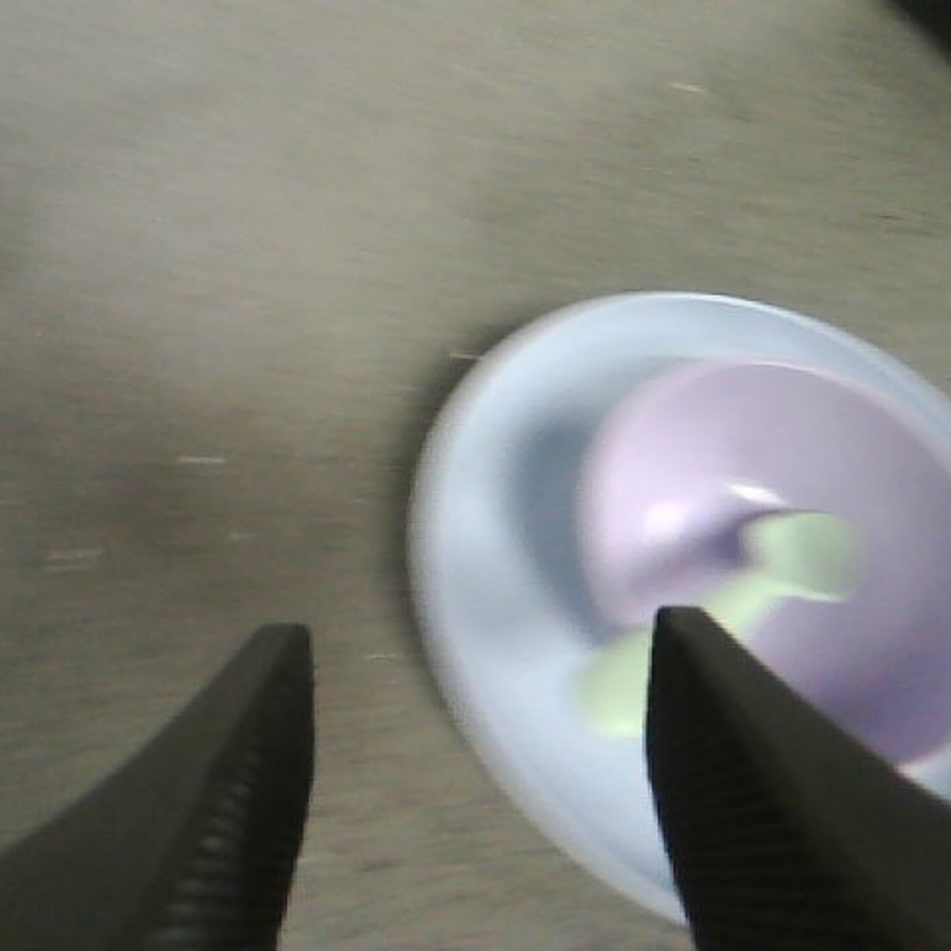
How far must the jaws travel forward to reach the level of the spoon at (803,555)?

20.2 centimeters.

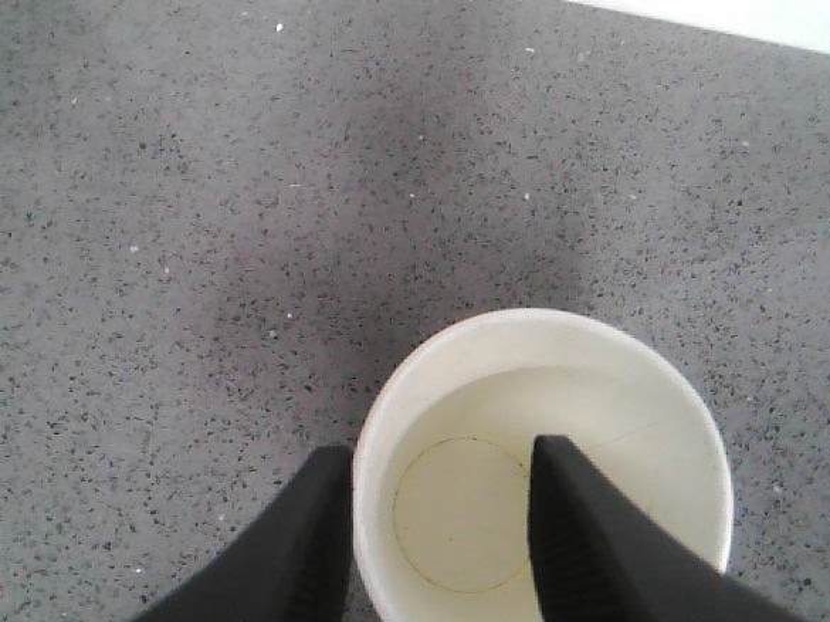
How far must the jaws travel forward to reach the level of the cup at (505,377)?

8.6 centimeters.

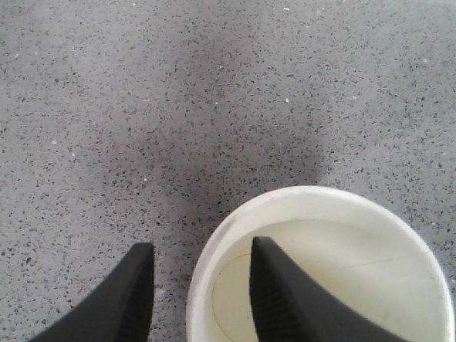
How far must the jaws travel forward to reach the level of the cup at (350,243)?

3.4 centimeters.

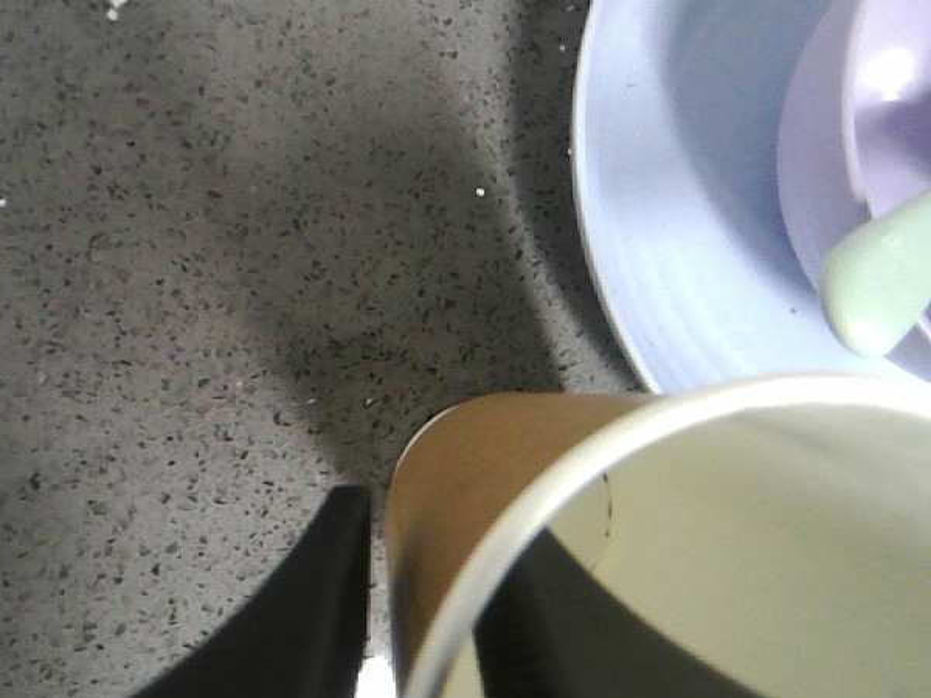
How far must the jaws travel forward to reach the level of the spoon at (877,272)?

3.7 centimeters.

